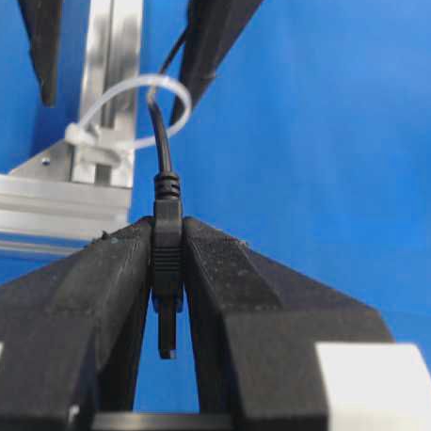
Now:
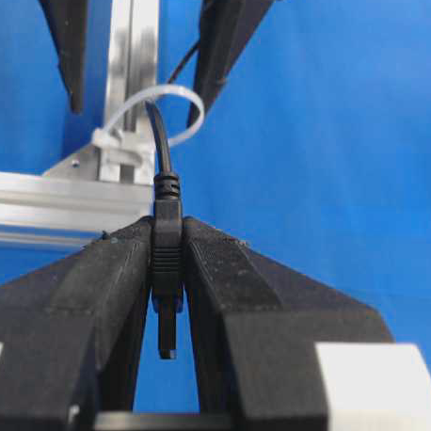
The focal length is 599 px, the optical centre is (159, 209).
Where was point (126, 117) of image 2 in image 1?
[104, 111]
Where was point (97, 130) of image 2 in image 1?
[71, 125]
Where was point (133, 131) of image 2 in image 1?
[110, 127]
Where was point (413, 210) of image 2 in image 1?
[410, 218]
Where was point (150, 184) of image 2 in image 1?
[128, 187]
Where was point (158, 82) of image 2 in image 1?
[140, 73]
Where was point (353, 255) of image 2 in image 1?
[347, 266]
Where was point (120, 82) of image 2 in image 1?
[99, 72]
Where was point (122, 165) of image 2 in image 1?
[98, 164]
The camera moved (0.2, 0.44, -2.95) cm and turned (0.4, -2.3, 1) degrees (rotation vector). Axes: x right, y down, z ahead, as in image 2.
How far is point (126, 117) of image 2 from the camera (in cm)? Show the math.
Match in image 1: (104, 111)
Lens distortion: small
Without the rotation = (104, 111) rotated by (-0.4, 2.3, -1) degrees = (127, 116)
Shift in x = 127 − 126 = 1 px, too small to triangulate
Depth by eye ≈ 32.2 cm
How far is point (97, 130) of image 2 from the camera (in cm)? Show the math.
Match in image 1: (71, 125)
Lens distortion: small
Without the rotation = (71, 125) rotated by (-0.4, 2.3, -1) degrees = (94, 131)
Shift in x = 94 − 97 = -3 px, too small to triangulate
Depth by eye ≈ 30.5 cm
